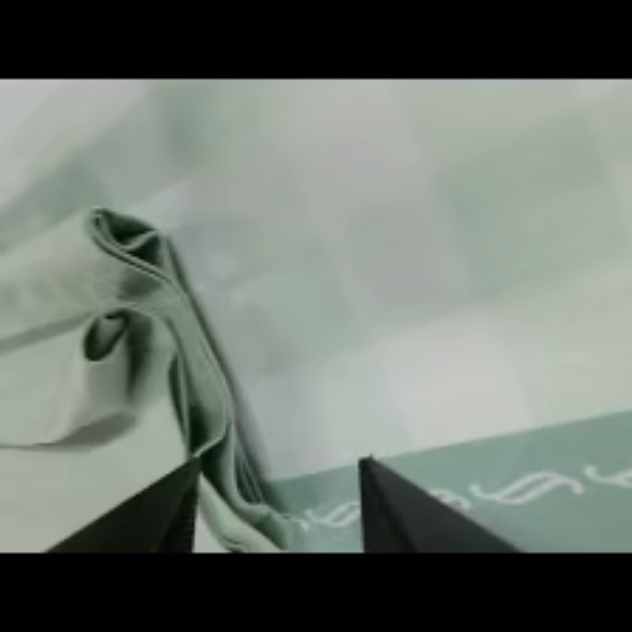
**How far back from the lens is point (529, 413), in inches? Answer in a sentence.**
Point (529, 413) is at a depth of 8.0 in.

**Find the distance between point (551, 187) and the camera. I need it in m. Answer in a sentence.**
The estimated depth of point (551, 187) from the camera is 0.174 m.

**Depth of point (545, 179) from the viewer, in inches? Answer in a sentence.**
Point (545, 179) has a depth from the camera of 6.8 in.

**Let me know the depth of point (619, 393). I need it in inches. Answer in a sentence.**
Seen from the camera, point (619, 393) lies at a depth of 7.3 in.

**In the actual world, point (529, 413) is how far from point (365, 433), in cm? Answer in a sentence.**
A straight line from point (529, 413) to point (365, 433) would be 6.1 cm long.

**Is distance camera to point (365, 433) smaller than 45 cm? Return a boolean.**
true

